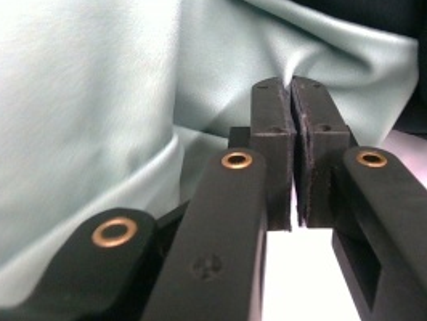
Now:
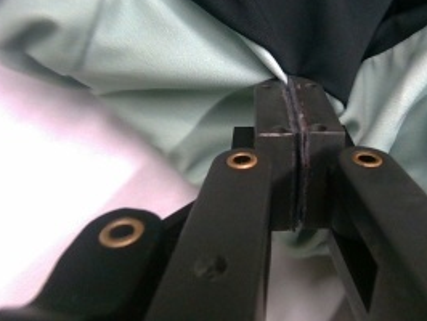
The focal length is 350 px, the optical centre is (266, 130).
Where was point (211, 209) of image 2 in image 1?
on the gripper
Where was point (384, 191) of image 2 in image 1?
on the gripper
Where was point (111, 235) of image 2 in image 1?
on the gripper
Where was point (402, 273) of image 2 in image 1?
on the gripper
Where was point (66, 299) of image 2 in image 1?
on the gripper
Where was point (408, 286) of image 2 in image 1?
on the gripper
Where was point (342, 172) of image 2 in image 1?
on the gripper
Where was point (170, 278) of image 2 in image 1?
on the gripper
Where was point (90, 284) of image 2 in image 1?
on the gripper
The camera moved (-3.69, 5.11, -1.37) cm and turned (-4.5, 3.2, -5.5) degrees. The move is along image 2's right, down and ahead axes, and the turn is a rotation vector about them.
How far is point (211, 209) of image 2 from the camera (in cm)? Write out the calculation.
Match in image 1: it moves with the camera, so can't triangulate
Estimated depth ~ 6.4 cm
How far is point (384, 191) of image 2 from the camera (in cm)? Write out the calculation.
Match in image 1: it moves with the camera, so can't triangulate
Estimated depth ~ 6.9 cm
